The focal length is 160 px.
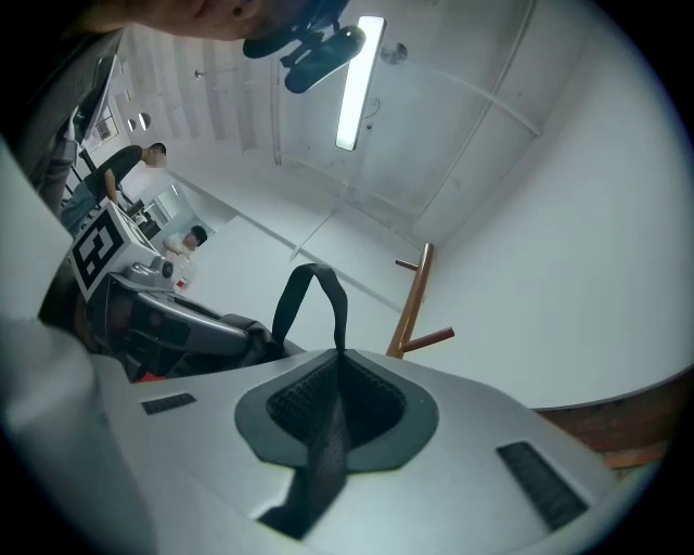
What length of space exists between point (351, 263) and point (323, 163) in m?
1.574

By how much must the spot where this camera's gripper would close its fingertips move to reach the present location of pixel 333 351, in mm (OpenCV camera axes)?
(0, -2, -5)

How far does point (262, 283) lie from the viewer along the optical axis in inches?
57.74

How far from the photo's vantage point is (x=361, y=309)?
1.533m

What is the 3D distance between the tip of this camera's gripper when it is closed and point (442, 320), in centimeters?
130.6

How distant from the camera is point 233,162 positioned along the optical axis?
88.11 inches

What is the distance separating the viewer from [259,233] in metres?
1.706

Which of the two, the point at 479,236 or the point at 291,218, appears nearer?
the point at 479,236

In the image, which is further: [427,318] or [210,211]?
[210,211]

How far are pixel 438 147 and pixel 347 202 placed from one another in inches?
50.29

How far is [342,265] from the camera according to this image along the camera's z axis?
66.59 inches

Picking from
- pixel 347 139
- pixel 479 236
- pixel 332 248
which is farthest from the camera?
pixel 332 248

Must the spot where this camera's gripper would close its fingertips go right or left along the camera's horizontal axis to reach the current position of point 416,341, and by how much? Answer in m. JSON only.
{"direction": "right", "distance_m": 0.139}

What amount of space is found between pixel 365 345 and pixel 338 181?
2042mm

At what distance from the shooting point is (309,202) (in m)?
2.027

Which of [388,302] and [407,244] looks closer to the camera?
[388,302]

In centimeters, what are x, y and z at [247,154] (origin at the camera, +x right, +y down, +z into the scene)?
(-181.1, -222.8, 241.9)

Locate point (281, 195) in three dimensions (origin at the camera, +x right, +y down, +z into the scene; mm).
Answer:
(-847, -1043, 2005)

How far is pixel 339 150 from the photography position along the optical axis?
6.017 feet

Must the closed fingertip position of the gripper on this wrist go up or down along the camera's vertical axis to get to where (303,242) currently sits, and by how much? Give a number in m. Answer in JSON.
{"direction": "up", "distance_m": 0.392}

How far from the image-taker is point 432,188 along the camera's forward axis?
5.195 feet

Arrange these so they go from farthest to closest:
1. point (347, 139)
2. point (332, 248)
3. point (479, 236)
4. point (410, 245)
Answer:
1. point (410, 245)
2. point (332, 248)
3. point (347, 139)
4. point (479, 236)

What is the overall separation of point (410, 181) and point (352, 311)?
61.10 inches

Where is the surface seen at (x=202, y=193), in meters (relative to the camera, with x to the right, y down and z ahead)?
(-2.193, -1.235, 1.917)

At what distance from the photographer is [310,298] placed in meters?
1.495

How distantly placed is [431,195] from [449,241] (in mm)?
570

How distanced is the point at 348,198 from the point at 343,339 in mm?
2308
